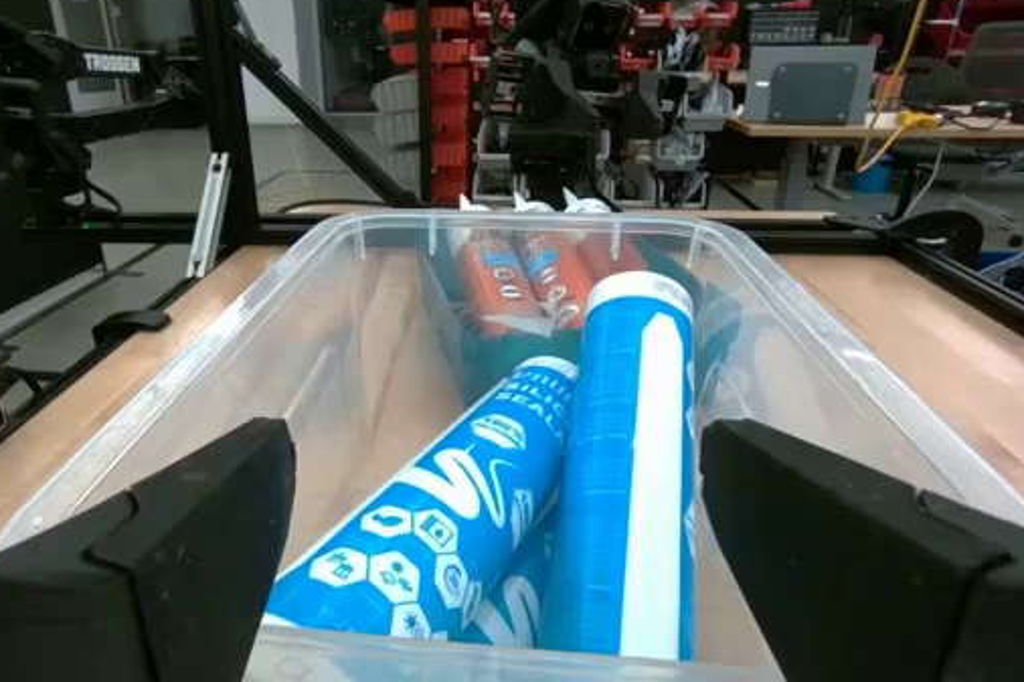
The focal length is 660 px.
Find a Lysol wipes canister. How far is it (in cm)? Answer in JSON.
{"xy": [397, 573], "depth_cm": 16.3}
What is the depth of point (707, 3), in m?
1.927
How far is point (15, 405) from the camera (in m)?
0.439
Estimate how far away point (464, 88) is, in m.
2.470
